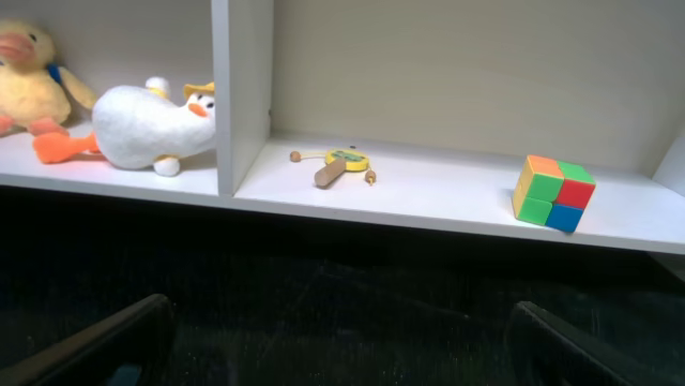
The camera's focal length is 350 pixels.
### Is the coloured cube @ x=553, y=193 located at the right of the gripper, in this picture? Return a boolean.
true

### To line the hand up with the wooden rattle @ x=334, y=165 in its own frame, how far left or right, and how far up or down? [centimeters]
1.2 centimeters left, 7.4 centimeters down

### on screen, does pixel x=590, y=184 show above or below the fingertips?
above

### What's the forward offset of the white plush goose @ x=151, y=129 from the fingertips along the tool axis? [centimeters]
23.8 centimeters

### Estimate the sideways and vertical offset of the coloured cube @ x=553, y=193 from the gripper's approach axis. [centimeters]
19.0 centimeters right, 7.5 centimeters down

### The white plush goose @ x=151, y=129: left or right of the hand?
left

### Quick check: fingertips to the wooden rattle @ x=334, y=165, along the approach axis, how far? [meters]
0.269 meters

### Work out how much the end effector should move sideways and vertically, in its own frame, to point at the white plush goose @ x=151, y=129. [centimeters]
18.1 centimeters left, 2.5 centimeters down

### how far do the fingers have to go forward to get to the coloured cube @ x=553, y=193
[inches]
8.3 inches

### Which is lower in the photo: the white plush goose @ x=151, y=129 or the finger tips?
the finger tips

